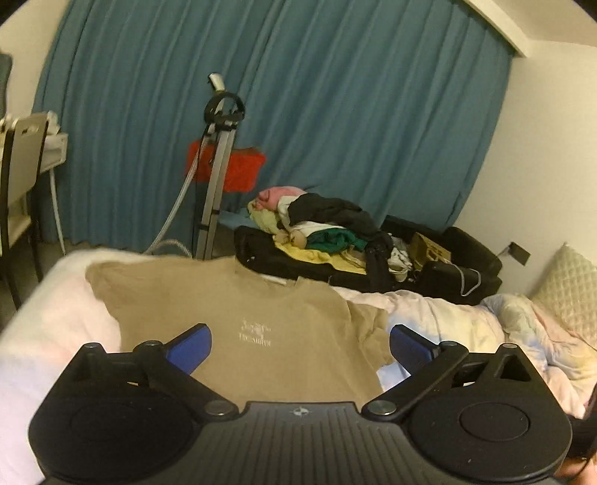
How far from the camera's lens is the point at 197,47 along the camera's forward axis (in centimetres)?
111.3

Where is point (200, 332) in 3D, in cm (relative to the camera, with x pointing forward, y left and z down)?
(11.6, 4.6, 3.4)

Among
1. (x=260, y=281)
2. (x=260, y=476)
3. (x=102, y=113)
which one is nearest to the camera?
(x=260, y=476)

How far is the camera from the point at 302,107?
138.3cm

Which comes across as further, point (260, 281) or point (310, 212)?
point (310, 212)

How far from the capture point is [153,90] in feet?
3.871

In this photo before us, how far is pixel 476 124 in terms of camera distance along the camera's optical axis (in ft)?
5.011

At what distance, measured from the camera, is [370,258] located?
1324 mm

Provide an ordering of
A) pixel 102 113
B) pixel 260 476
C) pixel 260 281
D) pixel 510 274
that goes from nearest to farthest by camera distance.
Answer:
1. pixel 260 476
2. pixel 260 281
3. pixel 102 113
4. pixel 510 274

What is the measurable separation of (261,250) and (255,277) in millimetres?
604

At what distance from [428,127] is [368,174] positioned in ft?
1.761

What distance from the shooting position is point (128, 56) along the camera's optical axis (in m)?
1.037

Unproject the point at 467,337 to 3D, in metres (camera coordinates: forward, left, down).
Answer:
(0.671, -0.479, 0.236)

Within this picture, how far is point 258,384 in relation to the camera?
0.393 meters

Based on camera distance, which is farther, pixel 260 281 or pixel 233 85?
pixel 233 85

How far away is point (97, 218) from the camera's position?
4.624 feet

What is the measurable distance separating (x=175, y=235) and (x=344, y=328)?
1.321 m

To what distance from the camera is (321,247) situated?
1286 mm

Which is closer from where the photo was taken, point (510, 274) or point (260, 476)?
point (260, 476)

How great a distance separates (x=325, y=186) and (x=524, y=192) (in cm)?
132.5

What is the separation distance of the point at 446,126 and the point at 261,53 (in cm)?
126.0

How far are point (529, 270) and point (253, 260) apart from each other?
5.101 ft

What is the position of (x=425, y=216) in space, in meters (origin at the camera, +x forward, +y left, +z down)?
(1.852, -0.892, -0.287)
